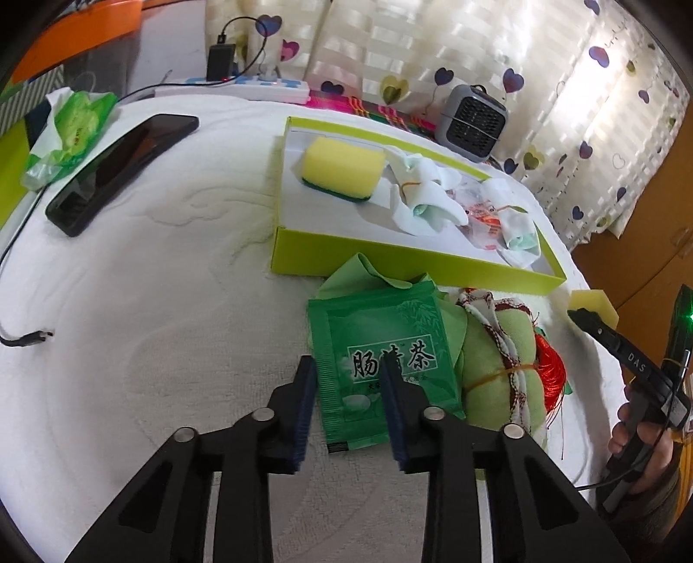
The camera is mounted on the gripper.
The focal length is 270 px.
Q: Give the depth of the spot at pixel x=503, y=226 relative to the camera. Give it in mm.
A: 232 mm
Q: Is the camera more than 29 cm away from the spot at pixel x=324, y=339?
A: no
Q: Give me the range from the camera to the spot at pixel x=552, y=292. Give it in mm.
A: 245 mm
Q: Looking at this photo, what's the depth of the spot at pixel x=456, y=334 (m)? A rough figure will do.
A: 0.14 m
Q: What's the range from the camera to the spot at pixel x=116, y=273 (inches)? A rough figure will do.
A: 4 in
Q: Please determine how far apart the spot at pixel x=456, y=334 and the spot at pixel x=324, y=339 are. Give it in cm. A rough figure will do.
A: 7 cm
